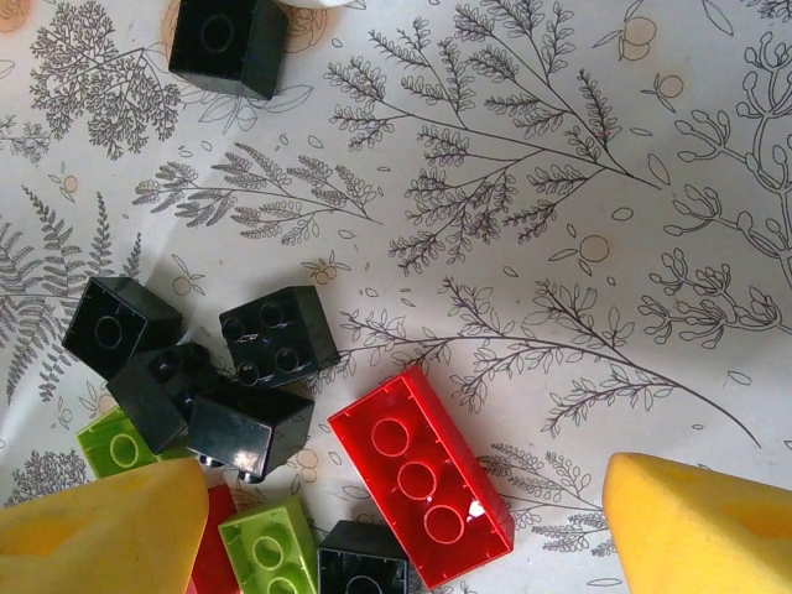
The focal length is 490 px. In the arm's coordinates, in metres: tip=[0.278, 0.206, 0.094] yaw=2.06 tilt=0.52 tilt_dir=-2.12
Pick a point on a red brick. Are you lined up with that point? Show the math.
Red brick: at (421, 475)
Spot straight below the gripper: (466, 397)
Offset right in the image ~ -0.012 m
Offset up in the image ~ -0.022 m
Image right, in the arm's axes = (cos(yaw), sin(yaw)) = (cos(2.06), sin(2.06)) = (-0.470, 0.883)
Image up, in the arm's axes = (-sin(yaw), cos(yaw)) = (-0.883, -0.470)
Move = offset right * image right + offset up * image up = -0.012 * (-0.470, 0.883) + (-0.022) * (-0.883, -0.470) = (0.025, 0.000) m
Target = tip + move = (0.278, 0.206) + (0.025, 0.000) = (0.303, 0.206) m
Distance to move = sqrt(0.025**2 + 0.000**2) = 0.025 m
Lined up (within 0.02 m)? 0.025 >= 0.02, so no
